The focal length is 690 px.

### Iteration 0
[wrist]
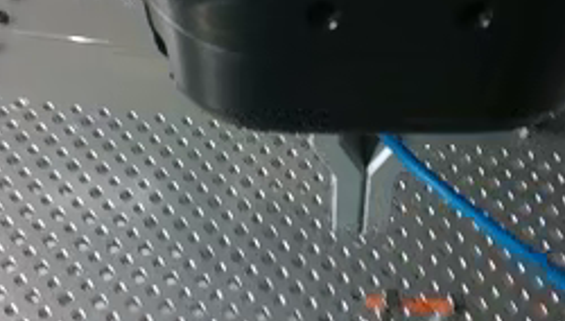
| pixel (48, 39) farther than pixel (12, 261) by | 114 millimetres |
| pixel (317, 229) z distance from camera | 464 millimetres |

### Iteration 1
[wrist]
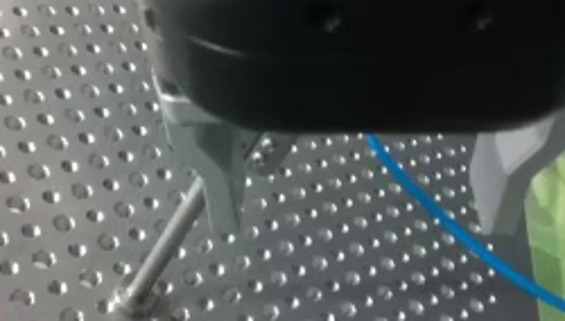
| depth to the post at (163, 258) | 268 millimetres |
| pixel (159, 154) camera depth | 350 millimetres |
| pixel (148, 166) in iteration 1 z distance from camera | 340 millimetres |
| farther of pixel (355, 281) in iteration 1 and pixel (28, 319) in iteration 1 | pixel (355, 281) in iteration 1 |
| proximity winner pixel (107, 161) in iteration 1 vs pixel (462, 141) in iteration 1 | pixel (107, 161) in iteration 1 |
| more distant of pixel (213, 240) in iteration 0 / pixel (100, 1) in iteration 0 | pixel (100, 1) in iteration 0 |
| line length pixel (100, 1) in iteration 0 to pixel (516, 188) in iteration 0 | 365 millimetres |
